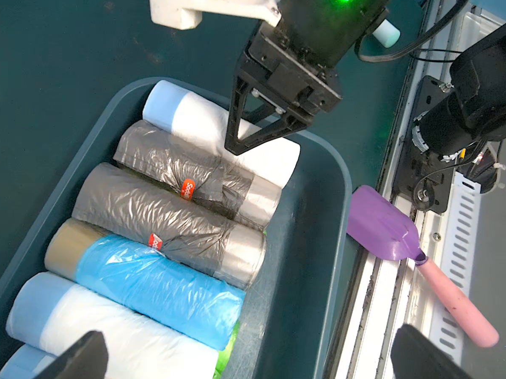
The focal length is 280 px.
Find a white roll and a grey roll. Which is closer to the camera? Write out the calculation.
White roll: pixel (160, 362), depth ≈ 19.9 cm
Grey roll: pixel (236, 193), depth ≈ 24.9 cm
Depths: 19.9 < 24.9
Answer: white roll
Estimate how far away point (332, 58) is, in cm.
18.6
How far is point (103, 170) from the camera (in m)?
0.232
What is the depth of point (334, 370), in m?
0.297
